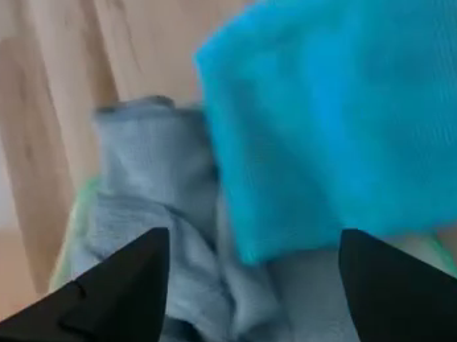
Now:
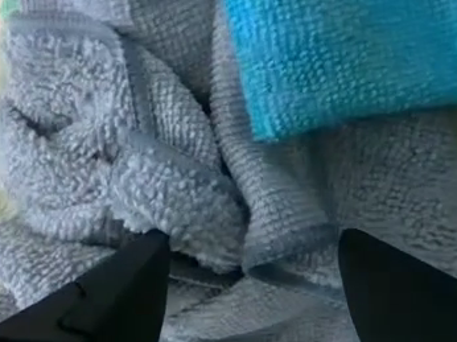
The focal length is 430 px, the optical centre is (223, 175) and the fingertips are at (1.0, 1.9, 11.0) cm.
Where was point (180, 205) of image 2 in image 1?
[201, 302]
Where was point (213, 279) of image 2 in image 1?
out of view
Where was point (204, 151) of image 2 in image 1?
[212, 274]
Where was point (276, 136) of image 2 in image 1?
[254, 260]
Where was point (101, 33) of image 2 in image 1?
[157, 209]
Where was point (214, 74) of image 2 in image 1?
[218, 233]
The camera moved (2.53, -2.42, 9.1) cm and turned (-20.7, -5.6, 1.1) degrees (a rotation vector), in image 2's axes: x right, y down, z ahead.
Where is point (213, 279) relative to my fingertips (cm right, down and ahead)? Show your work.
In image 1: out of view, so can't triangulate
Depth by eye ≈ 11.9 cm
Right of the camera = (x - centre x) * depth / focal length = (213 - 223) * 11.9 / 430 = -0.3 cm
Down from the camera = (y - centre y) * depth / focal length = (279 - 175) * 11.9 / 430 = 2.9 cm
Offset = (right, down, depth) - fingertips = (-0.3, 2.9, 11.9) - (1.0, 1.9, 11.0) = (-1.3, 1.0, 0.9) cm
Between the fingers? maybe
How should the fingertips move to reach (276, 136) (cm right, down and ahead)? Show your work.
In image 1: (254, 260)
Lens distortion: small
With the camera's turn undone = (254, 260) rotated by (20.7, 5.6, -1.1) degrees = (297, 102)
Shift in y = 102 - 136 = -34 px
Pixels from centre = 102 - 175 = -73 px
Depth = (focal length * move down - pixels from centre * move ahead) / shift = (430 * (-2.42) - (-73) * 9.1) / (-34) = (-1040.6 - (-664.3)) / (-34) = -376.3 / (-34) = 11.1 cm
Right of the camera = (x - centre x) * depth / focal length = (276 - 223) * 11.1 / 430 = 1.4 cm
Down from the camera = (y - centre y) * depth / focal length = (136 - 175) * 11.1 / 430 = -1.0 cm
Offset = (right, down, depth) - fingertips = (1.4, -1.0, 11.1) - (1.0, 1.9, 11.0) = (0.4, -2.9, 0.1) cm
Between the fingers? no
